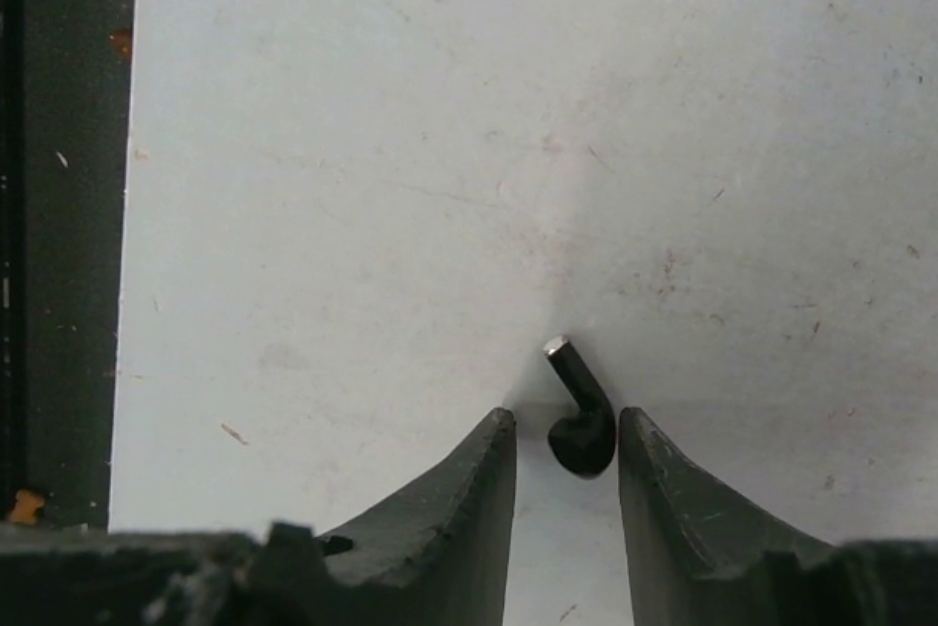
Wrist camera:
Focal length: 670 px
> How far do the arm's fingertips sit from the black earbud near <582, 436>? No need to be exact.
6 mm
